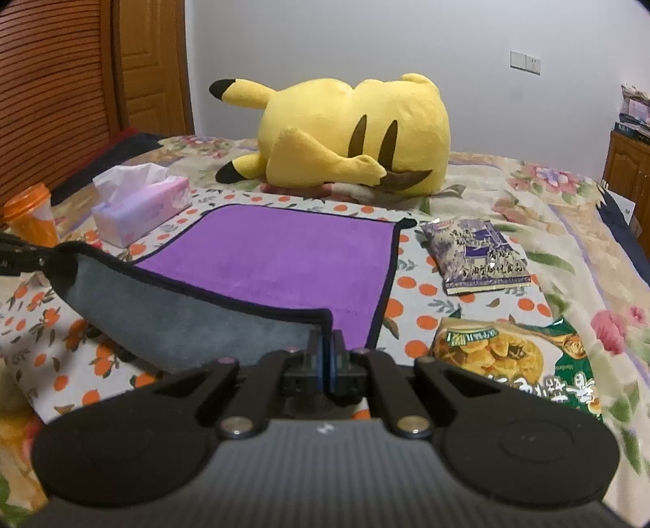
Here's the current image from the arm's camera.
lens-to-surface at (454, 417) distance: 2.3 inches
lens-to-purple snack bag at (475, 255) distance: 12.1 inches
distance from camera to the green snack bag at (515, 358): 6.9 inches
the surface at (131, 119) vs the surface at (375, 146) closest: The surface at (375, 146)
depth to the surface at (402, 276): 12.6 inches
